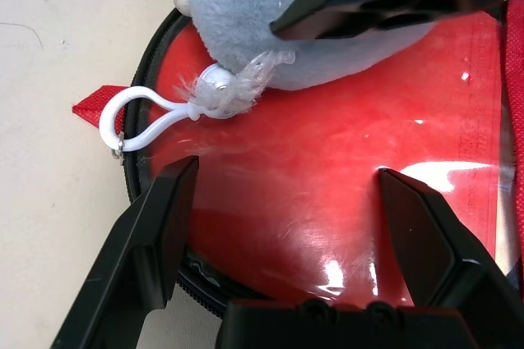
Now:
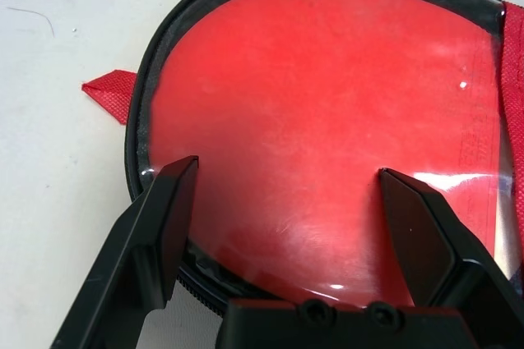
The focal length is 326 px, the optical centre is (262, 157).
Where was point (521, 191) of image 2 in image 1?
[522, 188]
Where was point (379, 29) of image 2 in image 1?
hidden
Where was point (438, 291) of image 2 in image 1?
on the gripper
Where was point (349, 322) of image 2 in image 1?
on the gripper
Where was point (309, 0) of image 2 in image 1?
out of view
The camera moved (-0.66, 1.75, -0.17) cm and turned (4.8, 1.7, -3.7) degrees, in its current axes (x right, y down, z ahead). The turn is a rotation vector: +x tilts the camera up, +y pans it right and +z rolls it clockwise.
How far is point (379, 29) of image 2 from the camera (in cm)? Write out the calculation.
In image 1: hidden, so can't triangulate
Estimated depth ≈ 15.8 cm
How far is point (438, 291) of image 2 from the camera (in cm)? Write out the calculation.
In image 1: it moves with the camera, so can't triangulate
Estimated depth ≈ 8.6 cm
